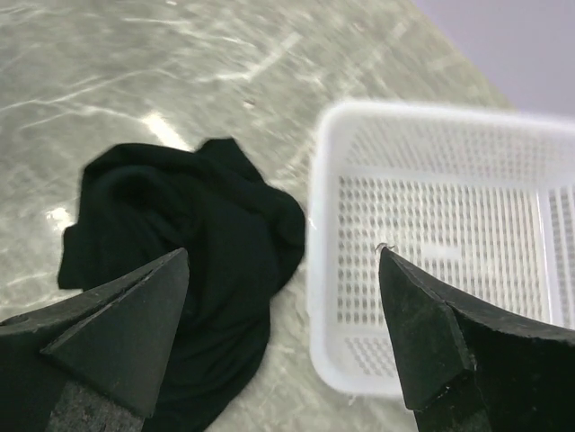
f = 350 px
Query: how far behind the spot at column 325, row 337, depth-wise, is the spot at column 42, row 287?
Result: The spot at column 42, row 287 is farther from the camera than the spot at column 325, row 337 by 7.4 centimeters.
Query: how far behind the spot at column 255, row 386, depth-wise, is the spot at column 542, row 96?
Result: The spot at column 542, row 96 is farther from the camera than the spot at column 255, row 386 by 7.7 centimeters.
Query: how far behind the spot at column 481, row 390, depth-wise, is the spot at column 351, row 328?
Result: The spot at column 351, row 328 is farther from the camera than the spot at column 481, row 390 by 33.1 centimeters.
